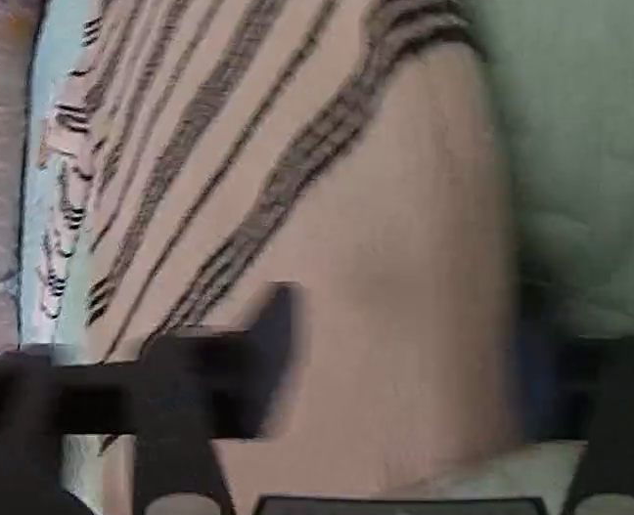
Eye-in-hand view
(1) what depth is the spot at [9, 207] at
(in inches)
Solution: 43.0 in
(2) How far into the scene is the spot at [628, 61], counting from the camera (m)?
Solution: 0.131 m
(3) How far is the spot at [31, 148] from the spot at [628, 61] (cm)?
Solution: 111.6 cm
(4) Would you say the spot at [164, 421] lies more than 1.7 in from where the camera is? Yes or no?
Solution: Yes
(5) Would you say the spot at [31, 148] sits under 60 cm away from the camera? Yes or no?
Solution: No
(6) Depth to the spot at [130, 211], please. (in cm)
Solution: 41.8 cm
